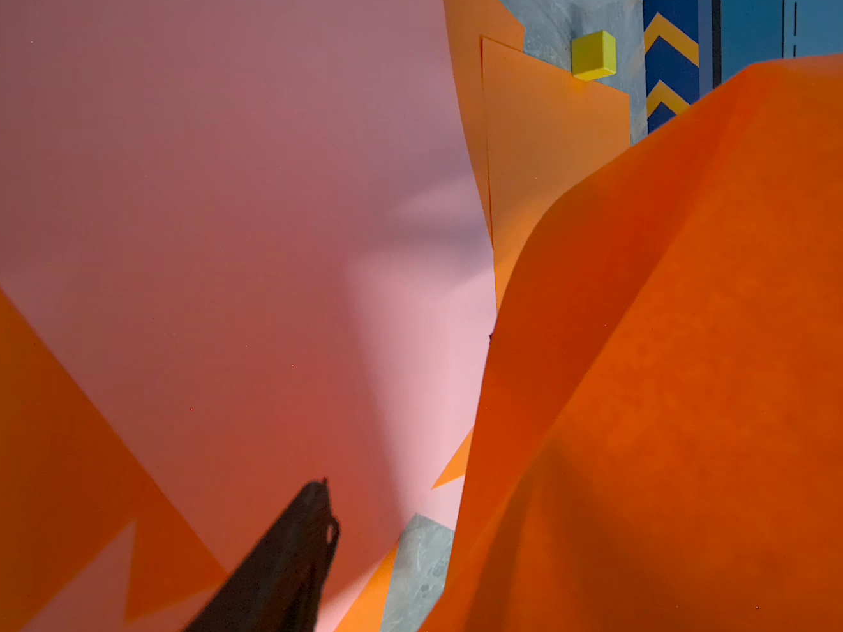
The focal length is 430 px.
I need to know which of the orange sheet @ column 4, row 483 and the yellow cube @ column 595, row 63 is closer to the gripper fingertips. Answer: The orange sheet
